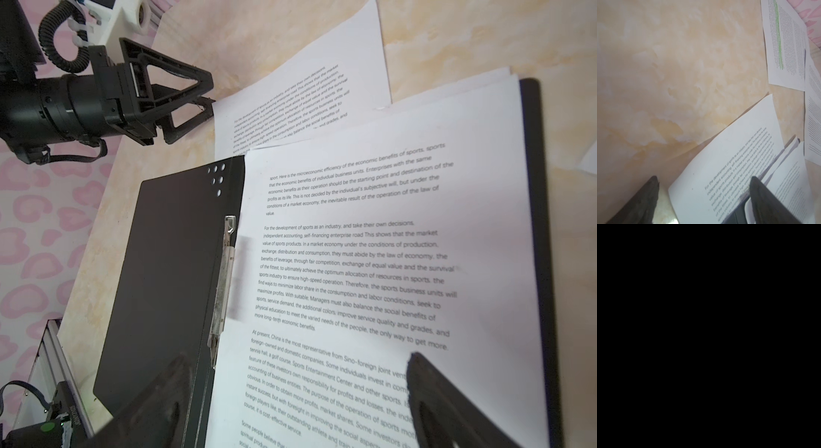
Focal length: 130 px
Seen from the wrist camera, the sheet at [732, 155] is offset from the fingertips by 0.04 m to the right.
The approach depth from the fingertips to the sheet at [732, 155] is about 0.05 m.
